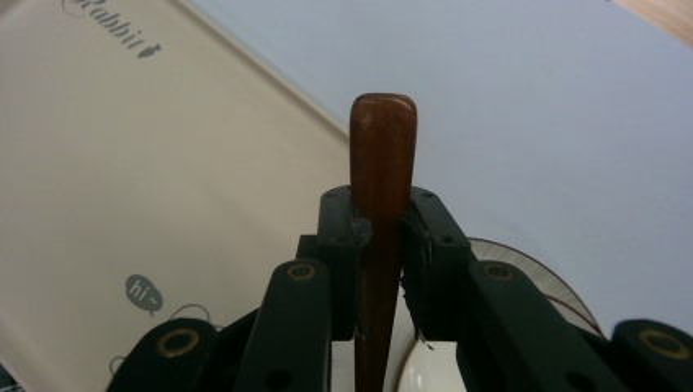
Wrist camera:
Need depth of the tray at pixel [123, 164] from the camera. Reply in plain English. The tray at pixel [123, 164] sits about 0.272 m away.
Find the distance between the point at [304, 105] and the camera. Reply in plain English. Roughly 0.273 m from the viewpoint.
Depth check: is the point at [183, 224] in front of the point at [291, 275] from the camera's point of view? no
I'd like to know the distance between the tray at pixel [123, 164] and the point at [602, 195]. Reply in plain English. Best guess: 0.362 m.
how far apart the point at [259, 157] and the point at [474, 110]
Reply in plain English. It's about 0.172 m.
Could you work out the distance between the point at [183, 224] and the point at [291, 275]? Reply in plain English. Best guess: 0.224 m.
